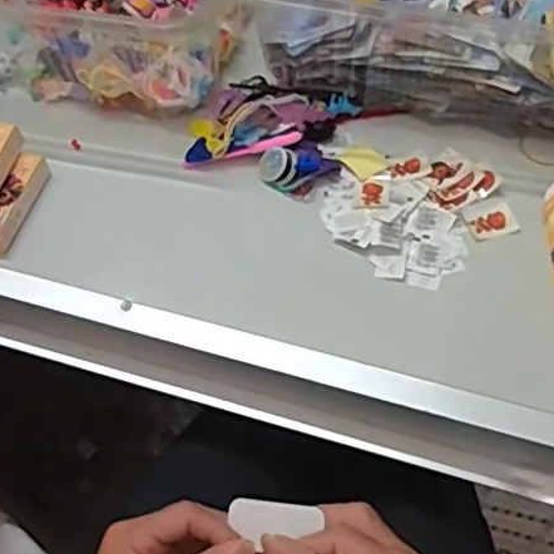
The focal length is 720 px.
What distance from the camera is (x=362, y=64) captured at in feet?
2.012

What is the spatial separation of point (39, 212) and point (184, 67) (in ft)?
0.586

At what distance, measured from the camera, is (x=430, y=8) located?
61.2 centimetres

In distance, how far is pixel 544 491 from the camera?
0.514 metres

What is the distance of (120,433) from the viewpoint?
3.910 feet

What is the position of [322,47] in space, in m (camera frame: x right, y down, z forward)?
(0.039, -0.196, 0.614)

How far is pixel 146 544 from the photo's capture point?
44.6cm

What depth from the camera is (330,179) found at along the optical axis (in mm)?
615

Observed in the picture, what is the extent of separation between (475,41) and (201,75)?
237 mm

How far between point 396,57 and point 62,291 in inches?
13.10

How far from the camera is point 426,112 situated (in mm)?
642

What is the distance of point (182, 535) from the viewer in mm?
453

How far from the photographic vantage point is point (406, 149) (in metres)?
0.632

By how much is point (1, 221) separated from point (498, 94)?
0.423 m

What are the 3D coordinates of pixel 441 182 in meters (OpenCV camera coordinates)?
(0.141, -0.081, 0.610)

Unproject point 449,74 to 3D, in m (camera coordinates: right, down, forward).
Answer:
(0.145, -0.170, 0.603)
